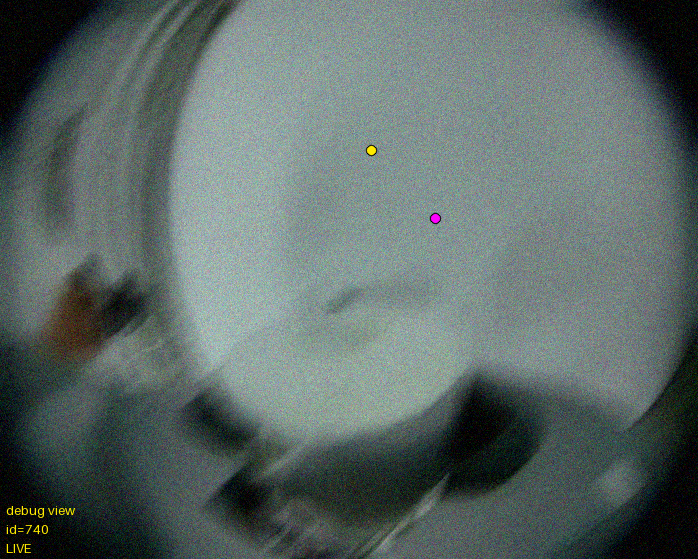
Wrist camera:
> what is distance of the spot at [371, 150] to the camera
15.8 cm
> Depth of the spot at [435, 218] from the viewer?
15.7 cm
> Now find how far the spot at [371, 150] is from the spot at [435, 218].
10.6 cm
